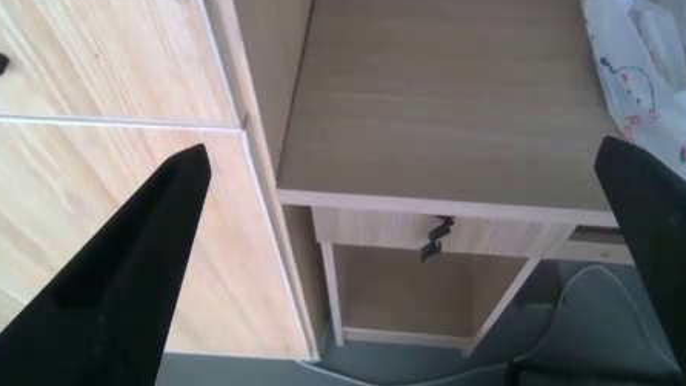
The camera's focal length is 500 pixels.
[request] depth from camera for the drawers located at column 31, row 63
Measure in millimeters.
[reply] 372 mm
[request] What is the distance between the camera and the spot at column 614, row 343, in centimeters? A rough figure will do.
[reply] 114 cm
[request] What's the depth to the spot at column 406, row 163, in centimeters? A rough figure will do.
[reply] 53 cm
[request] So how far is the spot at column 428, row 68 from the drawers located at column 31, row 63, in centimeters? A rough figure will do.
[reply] 41 cm
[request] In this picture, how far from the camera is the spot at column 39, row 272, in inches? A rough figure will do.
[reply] 29 in
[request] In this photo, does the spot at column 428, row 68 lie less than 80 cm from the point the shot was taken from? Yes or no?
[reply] yes
